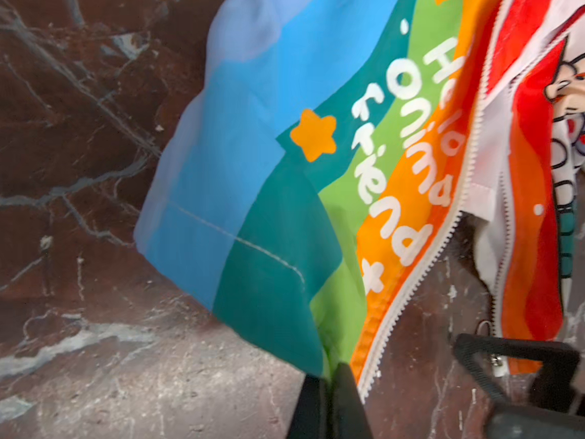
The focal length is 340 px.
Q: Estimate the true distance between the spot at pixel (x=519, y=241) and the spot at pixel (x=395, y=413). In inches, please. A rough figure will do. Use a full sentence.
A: The spot at pixel (x=519, y=241) and the spot at pixel (x=395, y=413) are 6 inches apart.
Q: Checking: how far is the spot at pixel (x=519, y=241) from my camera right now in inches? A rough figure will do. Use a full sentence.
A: The distance from the camera to the spot at pixel (x=519, y=241) is 10 inches.
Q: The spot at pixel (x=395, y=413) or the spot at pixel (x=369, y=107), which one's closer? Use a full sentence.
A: Weighing the spot at pixel (x=369, y=107) against the spot at pixel (x=395, y=413) for camera distance, the nearer is the spot at pixel (x=369, y=107).
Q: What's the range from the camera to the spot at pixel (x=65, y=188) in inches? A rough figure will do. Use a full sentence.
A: The range from the camera to the spot at pixel (x=65, y=188) is 6 inches.
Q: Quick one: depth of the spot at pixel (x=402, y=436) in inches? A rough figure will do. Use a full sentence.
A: From the look of it, the spot at pixel (x=402, y=436) is 10 inches from the camera.
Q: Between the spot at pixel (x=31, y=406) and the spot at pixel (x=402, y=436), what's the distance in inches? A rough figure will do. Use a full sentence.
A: distance from the spot at pixel (x=31, y=406) to the spot at pixel (x=402, y=436) is roughly 8 inches
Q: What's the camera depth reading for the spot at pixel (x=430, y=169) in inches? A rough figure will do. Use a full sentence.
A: The distance from the camera to the spot at pixel (x=430, y=169) is 8 inches.
